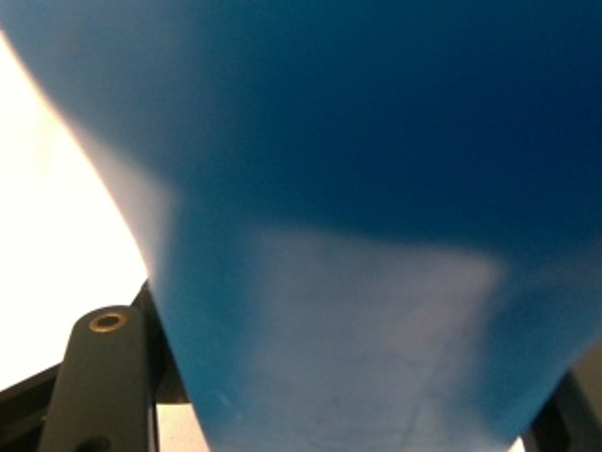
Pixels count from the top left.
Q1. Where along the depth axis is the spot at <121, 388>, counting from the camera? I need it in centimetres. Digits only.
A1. 5.9

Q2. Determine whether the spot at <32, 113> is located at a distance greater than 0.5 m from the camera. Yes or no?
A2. No.

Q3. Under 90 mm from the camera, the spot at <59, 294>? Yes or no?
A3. No.

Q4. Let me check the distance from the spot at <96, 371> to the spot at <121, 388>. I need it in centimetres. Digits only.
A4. 0.7

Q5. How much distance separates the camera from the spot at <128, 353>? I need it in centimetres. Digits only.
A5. 6.8

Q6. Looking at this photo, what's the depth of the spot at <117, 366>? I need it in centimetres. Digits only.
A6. 6.4

